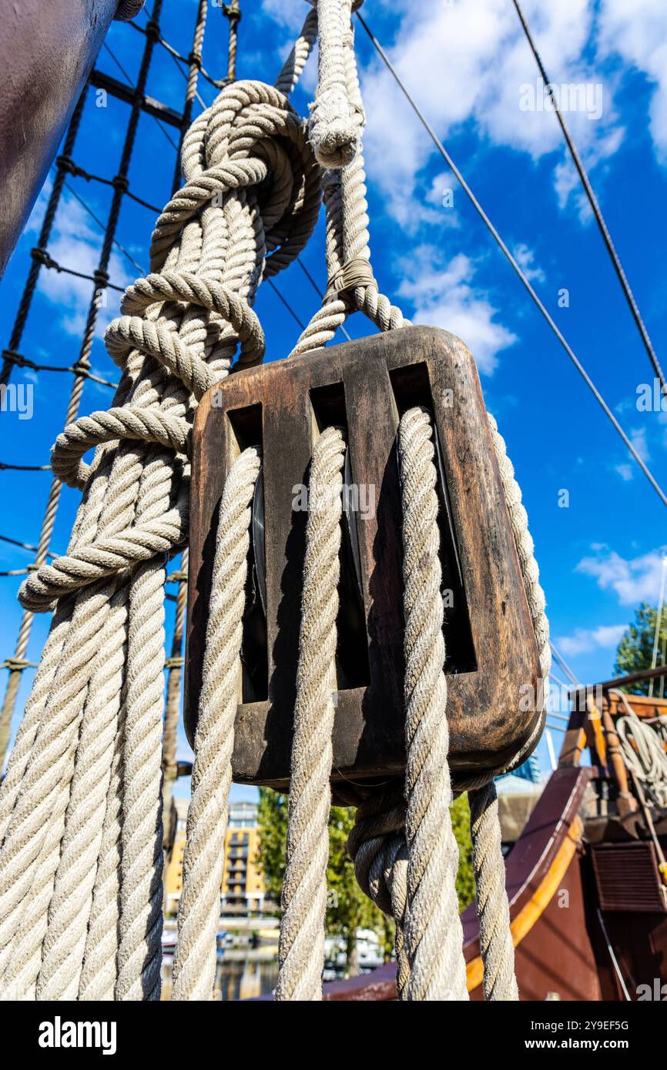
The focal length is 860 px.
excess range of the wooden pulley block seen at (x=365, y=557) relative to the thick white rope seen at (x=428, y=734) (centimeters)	9.7
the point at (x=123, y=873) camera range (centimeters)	64.9
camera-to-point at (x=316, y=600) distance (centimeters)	60.8
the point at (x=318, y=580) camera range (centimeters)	61.4
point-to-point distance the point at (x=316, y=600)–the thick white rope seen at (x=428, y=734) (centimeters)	12.5
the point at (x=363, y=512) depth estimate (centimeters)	64.7
